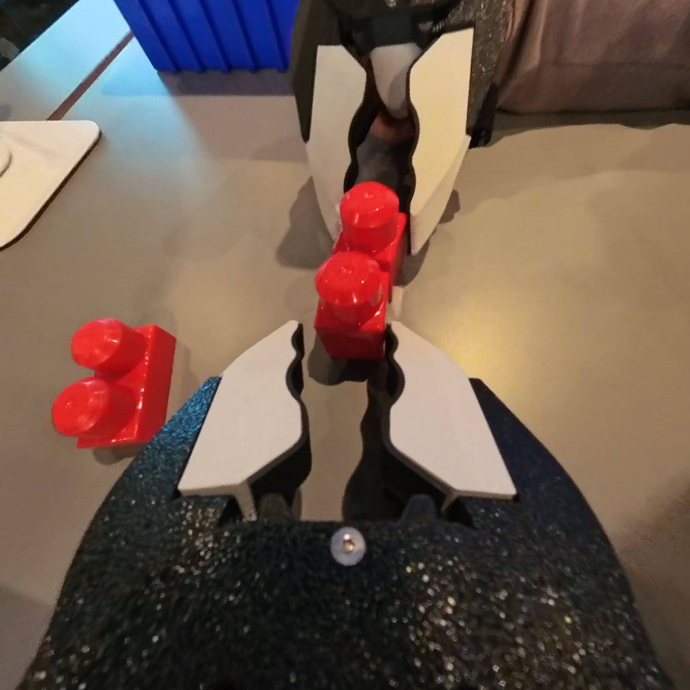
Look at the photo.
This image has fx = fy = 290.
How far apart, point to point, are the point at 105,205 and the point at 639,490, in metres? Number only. 0.390
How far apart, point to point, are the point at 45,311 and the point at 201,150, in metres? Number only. 0.179
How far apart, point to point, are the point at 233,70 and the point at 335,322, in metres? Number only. 0.350
